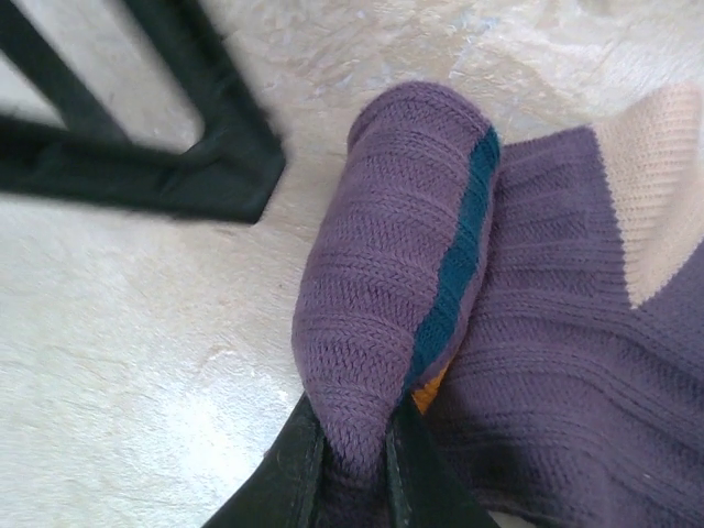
Input: How far off is the point at [647, 201] from whoever took this picture in inches? A rough figure will do.
Output: 4
Input: How far off is the purple sock roll near [385, 286] from whoever took this picture in inches? A rough figure will do.
Output: 3
Input: How far off is the point at [680, 286] from whoever took this picture in inches? A rough figure will do.
Output: 4
Input: How far off is the point at [358, 178] from whoever took this picture in inches? A rough figure will do.
Output: 3
Input: How far off is the point at [223, 431] from whoever took this picture in inches? A rough figure will do.
Output: 4
